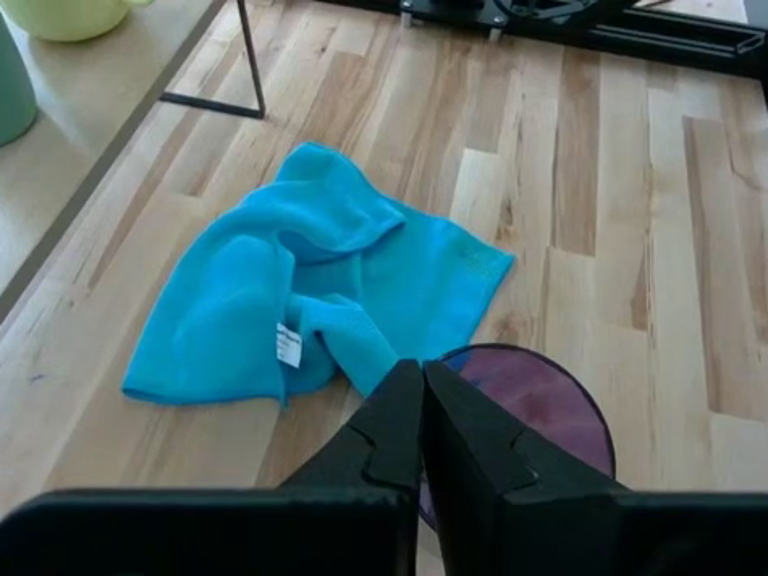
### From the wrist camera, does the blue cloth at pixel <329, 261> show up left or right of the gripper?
left

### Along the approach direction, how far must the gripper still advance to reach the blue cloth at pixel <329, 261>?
roughly 30.5 centimeters

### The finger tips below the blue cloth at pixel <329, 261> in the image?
yes

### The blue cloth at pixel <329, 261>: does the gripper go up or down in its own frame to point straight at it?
down

